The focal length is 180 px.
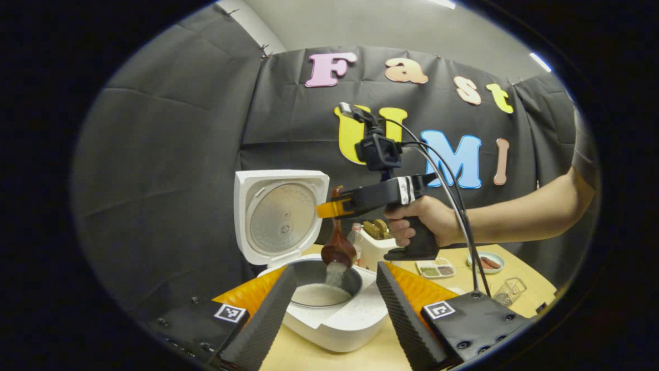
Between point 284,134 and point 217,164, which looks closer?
point 217,164

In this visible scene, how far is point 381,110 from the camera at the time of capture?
0.788 meters

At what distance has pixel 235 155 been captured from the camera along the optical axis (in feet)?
2.628

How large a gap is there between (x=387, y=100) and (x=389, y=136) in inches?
8.99

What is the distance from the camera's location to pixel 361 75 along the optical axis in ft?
2.614

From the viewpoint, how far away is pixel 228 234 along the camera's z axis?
0.747 m

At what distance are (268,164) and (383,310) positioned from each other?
2.774ft

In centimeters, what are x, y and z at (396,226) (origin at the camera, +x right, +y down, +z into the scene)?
(9.8, 6.7, 23.8)

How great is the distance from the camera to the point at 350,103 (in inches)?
31.95

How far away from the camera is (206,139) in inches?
24.46

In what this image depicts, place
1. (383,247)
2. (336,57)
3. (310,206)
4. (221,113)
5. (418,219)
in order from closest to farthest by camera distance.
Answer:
(418,219) < (310,206) < (383,247) < (221,113) < (336,57)

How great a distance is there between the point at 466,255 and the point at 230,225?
4.108ft

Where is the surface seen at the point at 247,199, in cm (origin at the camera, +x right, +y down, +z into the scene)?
(-15.1, 2.8, 30.0)

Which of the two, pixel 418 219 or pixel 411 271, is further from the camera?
pixel 411 271

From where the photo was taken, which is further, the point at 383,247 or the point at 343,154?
the point at 343,154

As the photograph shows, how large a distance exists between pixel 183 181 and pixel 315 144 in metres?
0.631

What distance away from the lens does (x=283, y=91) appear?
0.851m

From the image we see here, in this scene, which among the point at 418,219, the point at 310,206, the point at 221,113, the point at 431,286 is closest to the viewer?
the point at 431,286

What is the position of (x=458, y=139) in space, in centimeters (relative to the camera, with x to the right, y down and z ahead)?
(68.4, -29.0, 73.3)

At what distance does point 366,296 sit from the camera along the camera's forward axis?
260 mm

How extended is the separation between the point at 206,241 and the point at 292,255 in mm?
477

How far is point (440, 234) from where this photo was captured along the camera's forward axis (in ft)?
0.678

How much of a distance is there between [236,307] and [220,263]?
33.47 inches
